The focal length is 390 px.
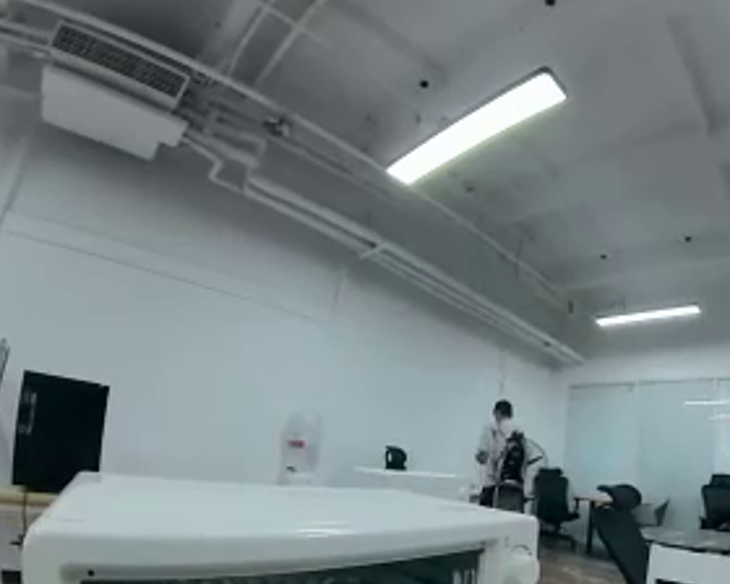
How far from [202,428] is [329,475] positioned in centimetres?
109.2

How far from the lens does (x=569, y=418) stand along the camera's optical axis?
483.0 centimetres

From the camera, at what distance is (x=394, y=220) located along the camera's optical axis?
4.014m

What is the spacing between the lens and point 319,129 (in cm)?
260.3

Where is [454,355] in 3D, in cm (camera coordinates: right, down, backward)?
(95.9, 67.6, -421.0)

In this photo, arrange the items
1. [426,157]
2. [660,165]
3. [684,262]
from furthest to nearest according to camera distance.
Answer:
1. [684,262]
2. [660,165]
3. [426,157]

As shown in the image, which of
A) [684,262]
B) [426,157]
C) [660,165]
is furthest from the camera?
[684,262]

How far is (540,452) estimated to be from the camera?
4.537 meters

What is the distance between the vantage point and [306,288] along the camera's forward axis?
138.50 inches

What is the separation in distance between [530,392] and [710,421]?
7.755 ft

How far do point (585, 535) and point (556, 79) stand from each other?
5040 millimetres

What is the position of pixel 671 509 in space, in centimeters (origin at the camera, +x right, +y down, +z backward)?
(345.2, 238.4, -308.7)

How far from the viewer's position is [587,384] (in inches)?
190.50

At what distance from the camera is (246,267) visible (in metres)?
3.298

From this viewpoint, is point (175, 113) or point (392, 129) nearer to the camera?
point (175, 113)

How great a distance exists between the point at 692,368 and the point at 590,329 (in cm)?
168.0

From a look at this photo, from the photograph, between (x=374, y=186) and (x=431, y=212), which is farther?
(x=431, y=212)

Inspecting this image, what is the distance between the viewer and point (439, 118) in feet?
10.514

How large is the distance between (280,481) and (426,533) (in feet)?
9.872

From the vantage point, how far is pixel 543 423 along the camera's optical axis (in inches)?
187.07

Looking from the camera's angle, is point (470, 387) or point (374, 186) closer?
point (374, 186)

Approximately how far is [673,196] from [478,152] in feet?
6.190

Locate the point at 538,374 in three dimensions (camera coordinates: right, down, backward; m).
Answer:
(2.341, 1.060, -4.955)
